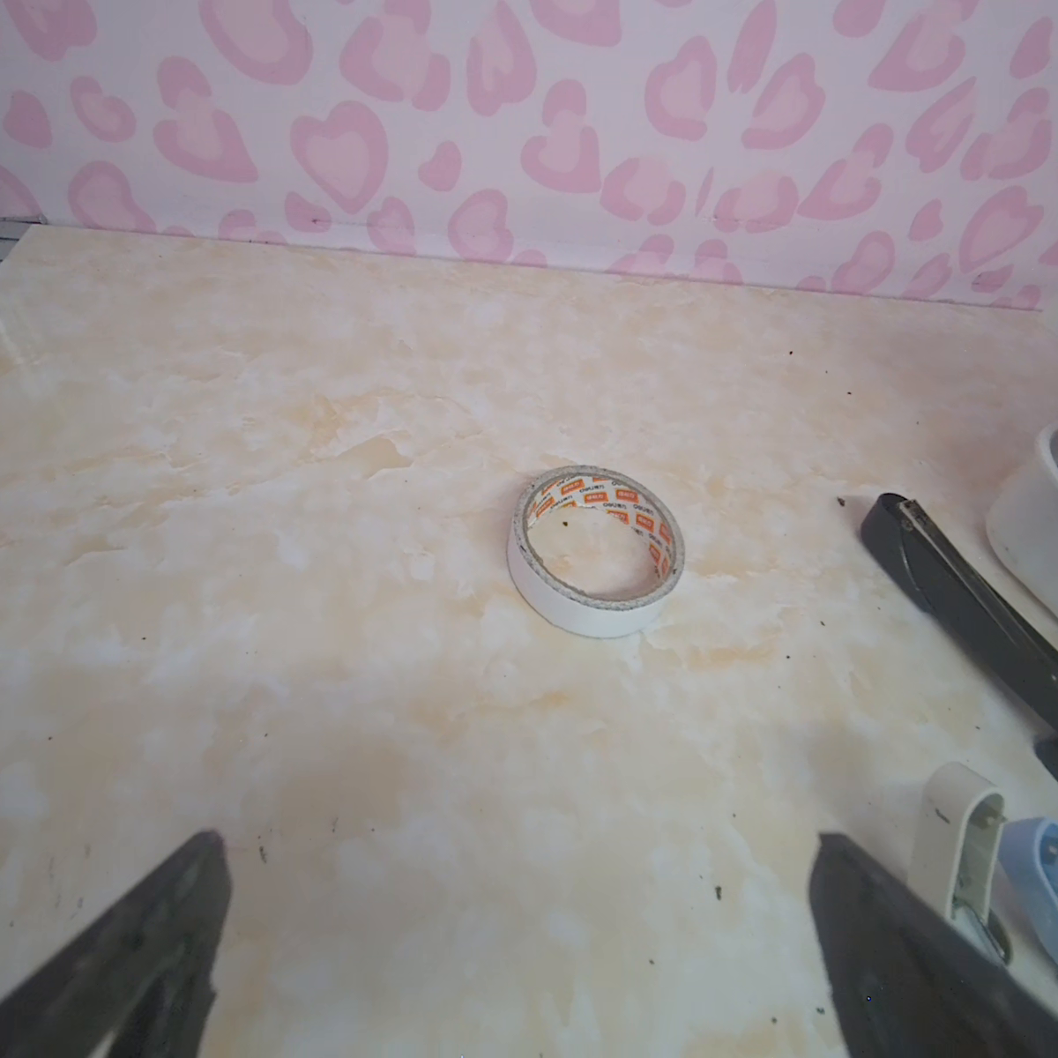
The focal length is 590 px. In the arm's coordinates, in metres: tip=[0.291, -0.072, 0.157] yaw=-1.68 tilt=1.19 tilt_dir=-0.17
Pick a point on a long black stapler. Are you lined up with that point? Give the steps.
Long black stapler: pixel (991, 631)
Spot straight below the gripper: (448, 985)
Gap right in the image ≈ 0.272 m
Gap up in the image ≈ 0.138 m
Image right, in the arm's axes = (cos(yaw), sin(yaw)) = (cos(-1.68), sin(-1.68)) = (-0.109, -0.994)
Image up, in the arm's axes = (-sin(yaw), cos(yaw)) = (0.994, -0.109)
Move = gap right * image right + gap up * image up = 0.272 * (-0.109, -0.994) + 0.138 * (0.994, -0.109) = (0.108, -0.285) m
Goal = tip + move = (0.291, -0.072) + (0.108, -0.285) = (0.399, -0.357) m
Length of the move = sqrt(0.108^2 + (-0.285)^2) = 0.305 m
Lined up (within 0.02 m)? 0.305 >= 0.02, so no
